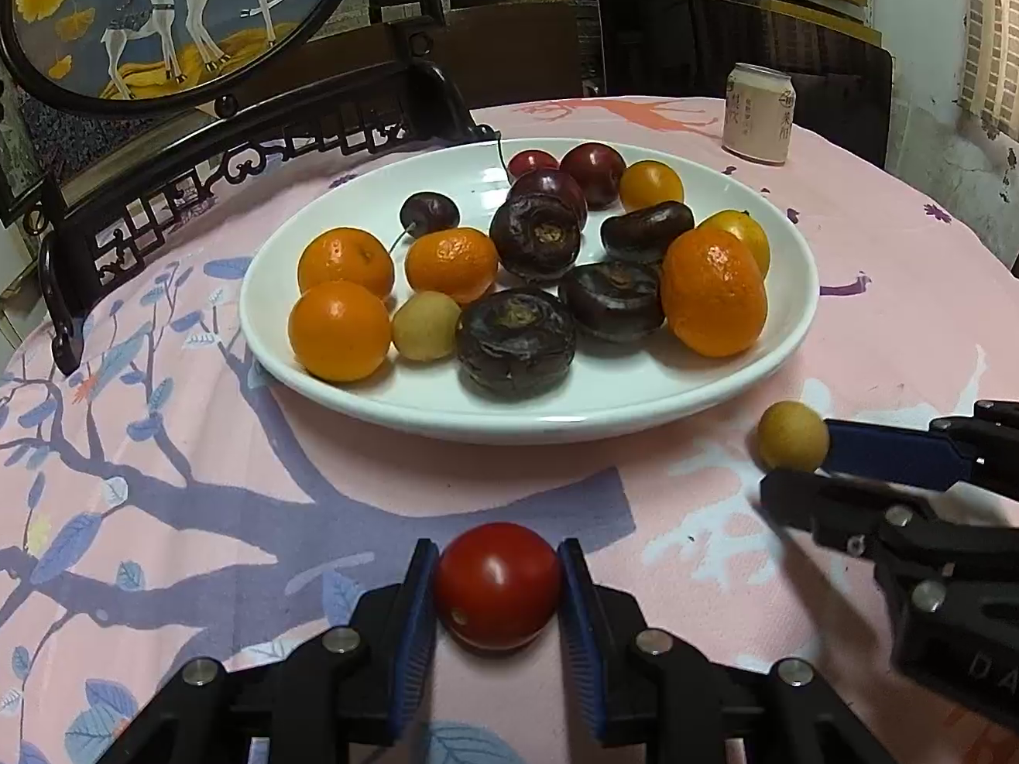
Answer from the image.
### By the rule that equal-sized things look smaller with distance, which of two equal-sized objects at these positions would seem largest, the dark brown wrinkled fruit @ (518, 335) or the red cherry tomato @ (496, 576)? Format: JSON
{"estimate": "the red cherry tomato"}

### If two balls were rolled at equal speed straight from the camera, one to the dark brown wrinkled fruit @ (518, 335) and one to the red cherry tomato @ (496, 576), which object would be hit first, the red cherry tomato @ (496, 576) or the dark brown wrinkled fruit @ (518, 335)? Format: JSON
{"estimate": "the red cherry tomato"}

